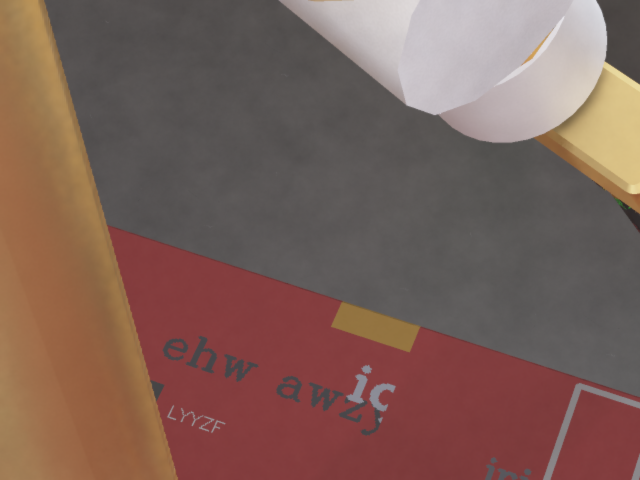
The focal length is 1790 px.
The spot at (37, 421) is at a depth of 0.46 m.
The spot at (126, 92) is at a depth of 2.06 m.
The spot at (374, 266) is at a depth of 1.92 m.
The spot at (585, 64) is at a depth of 0.61 m.
